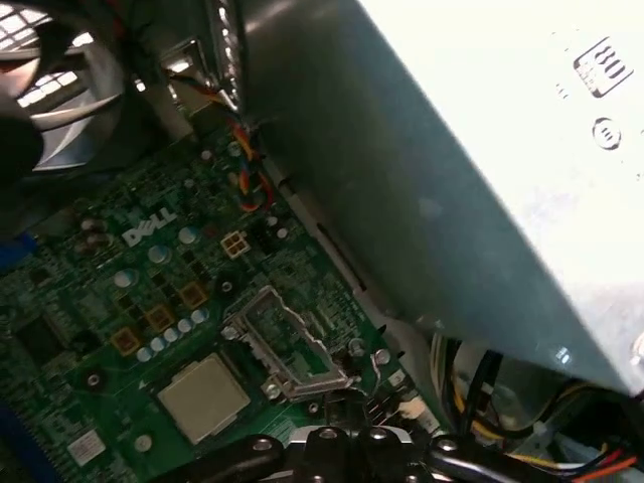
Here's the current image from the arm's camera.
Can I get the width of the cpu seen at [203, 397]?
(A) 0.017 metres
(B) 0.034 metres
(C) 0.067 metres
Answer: (B)
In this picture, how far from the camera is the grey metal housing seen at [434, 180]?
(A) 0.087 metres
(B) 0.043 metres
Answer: (A)
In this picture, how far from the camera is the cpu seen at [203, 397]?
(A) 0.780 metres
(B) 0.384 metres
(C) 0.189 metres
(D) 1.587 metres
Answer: (C)
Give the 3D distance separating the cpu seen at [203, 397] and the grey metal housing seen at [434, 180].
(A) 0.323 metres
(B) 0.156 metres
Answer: (B)
